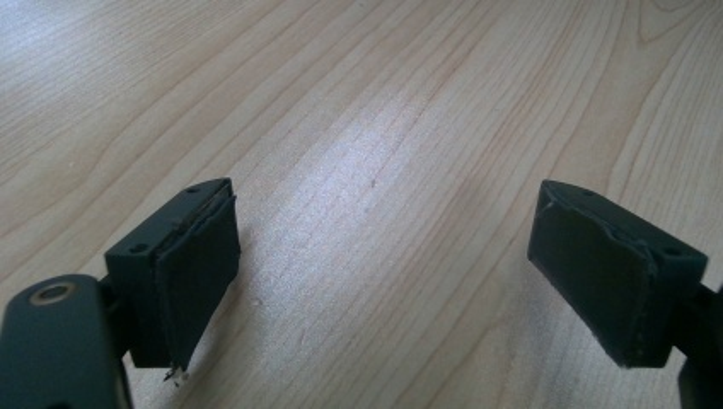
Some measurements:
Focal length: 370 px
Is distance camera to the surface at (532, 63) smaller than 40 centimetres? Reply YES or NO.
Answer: YES
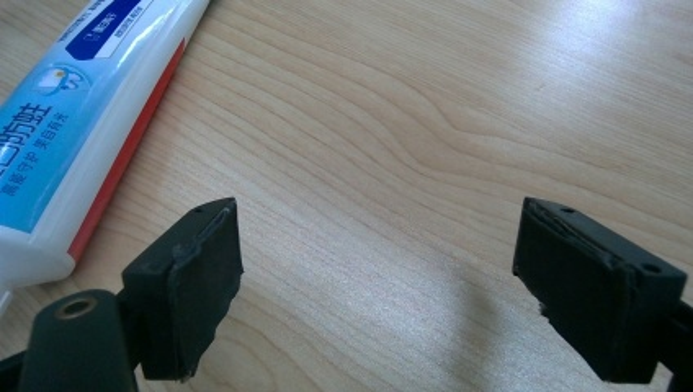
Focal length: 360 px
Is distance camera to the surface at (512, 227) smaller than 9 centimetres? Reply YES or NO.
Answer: NO
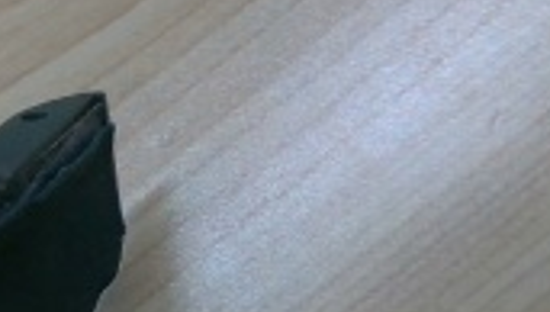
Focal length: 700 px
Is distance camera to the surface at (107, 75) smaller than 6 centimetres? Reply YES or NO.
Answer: NO
